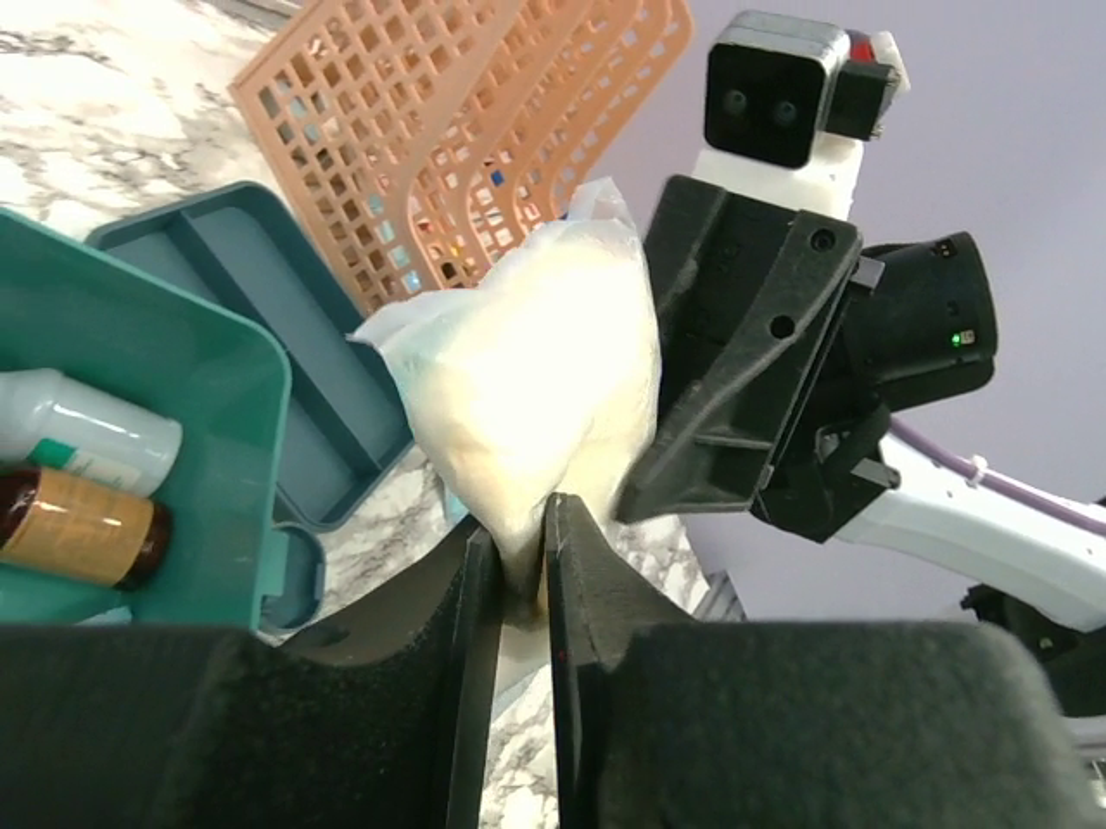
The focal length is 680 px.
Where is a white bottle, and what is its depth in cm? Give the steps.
Pixel: (59, 423)
Edge pixels: (74, 474), (95, 389)
Size in the image = sqrt((95 - 74)**2 + (474 - 389)**2) = 88 px
True size ~ 4.1 cm
Distance from the camera = focal length * true size / size in the image = 680 * 4.1 / 88 = 31.7 cm
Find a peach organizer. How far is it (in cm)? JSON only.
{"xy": [424, 130], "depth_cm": 45.7}
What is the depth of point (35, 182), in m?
0.372
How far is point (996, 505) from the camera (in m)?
0.362
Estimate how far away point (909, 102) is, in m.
0.700
